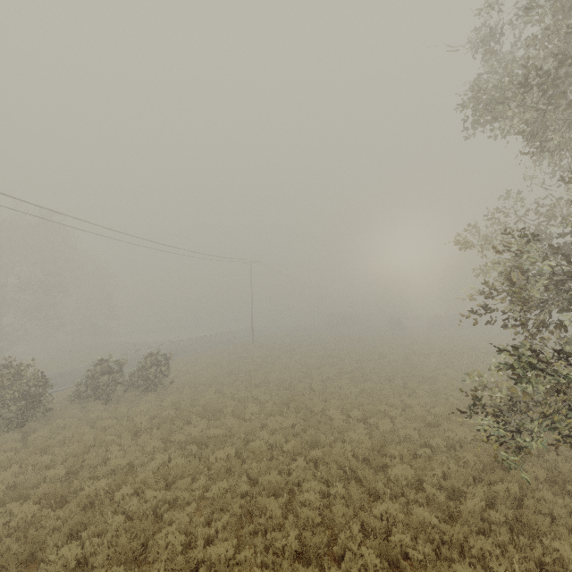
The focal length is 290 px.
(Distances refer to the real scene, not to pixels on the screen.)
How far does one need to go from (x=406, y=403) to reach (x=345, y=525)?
911 centimetres

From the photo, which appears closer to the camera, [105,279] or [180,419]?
[180,419]

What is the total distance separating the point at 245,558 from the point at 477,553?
489cm

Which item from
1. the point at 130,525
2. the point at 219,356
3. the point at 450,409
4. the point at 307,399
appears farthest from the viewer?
the point at 219,356

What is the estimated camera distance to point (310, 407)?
14344 millimetres

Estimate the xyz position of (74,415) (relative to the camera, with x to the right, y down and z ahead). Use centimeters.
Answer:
(-1154, 705, 1562)

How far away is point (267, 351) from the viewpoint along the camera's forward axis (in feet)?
106

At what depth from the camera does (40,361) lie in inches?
1288

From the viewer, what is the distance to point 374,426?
40.2 feet

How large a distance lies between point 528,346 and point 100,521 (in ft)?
37.7

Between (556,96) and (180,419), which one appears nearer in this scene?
(556,96)

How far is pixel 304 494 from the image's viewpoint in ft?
25.3

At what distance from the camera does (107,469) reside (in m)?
9.66

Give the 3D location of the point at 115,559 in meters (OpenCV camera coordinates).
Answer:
(-3.61, 5.81, 6.07)

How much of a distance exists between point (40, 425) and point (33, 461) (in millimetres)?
5310

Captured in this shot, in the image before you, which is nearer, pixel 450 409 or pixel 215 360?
pixel 450 409

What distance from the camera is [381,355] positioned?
26531 millimetres

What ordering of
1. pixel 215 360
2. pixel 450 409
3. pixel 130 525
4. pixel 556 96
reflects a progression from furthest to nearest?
pixel 215 360 > pixel 450 409 > pixel 130 525 > pixel 556 96

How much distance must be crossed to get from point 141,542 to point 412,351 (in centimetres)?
2681

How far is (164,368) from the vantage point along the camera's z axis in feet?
64.0
